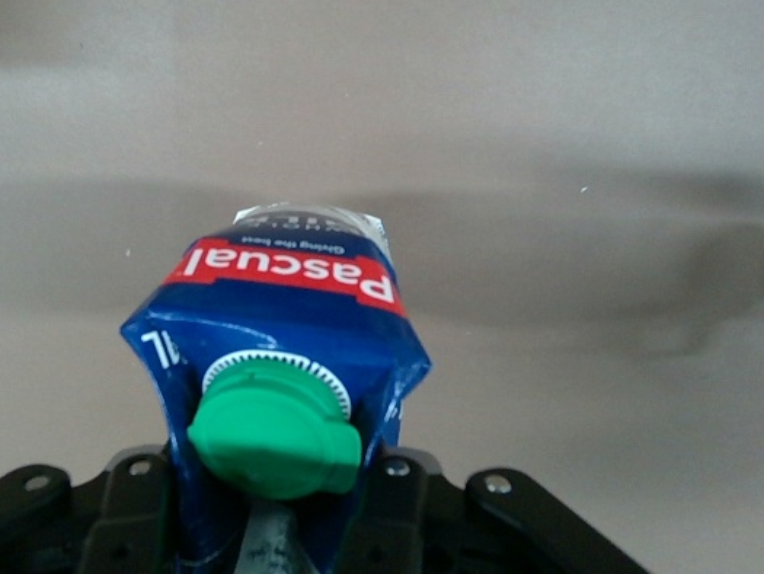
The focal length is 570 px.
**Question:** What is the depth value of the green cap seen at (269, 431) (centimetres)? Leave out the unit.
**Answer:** 11.5

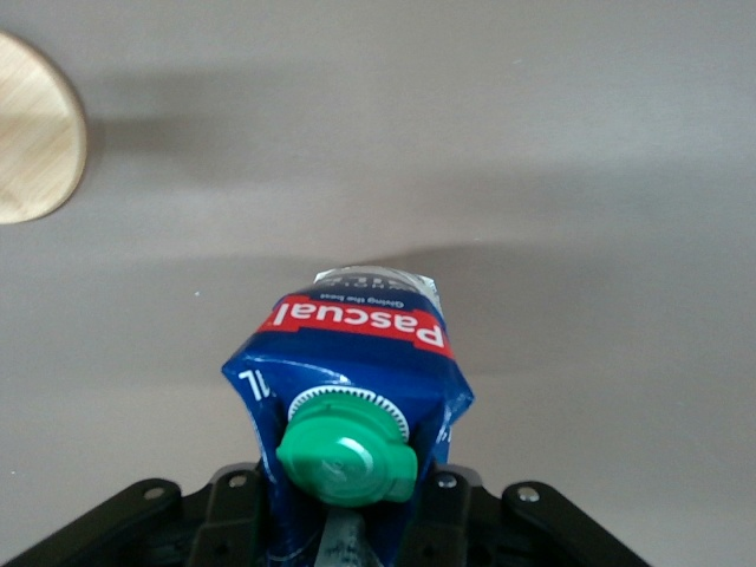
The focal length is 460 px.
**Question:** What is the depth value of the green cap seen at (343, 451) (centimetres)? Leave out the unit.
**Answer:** 11.5

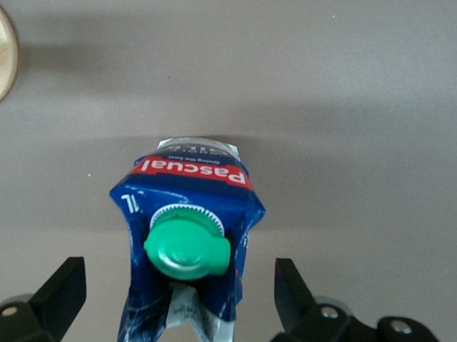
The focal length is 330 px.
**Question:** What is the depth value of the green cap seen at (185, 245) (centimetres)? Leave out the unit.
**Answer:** 13.2

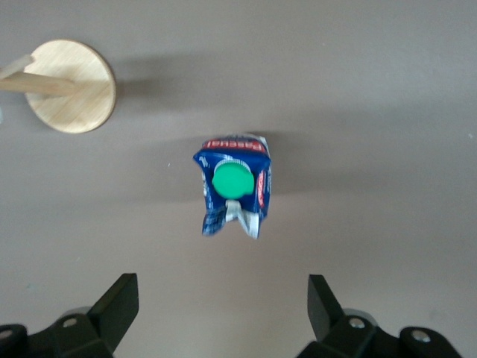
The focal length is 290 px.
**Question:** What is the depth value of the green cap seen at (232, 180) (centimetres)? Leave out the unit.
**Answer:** 24.6

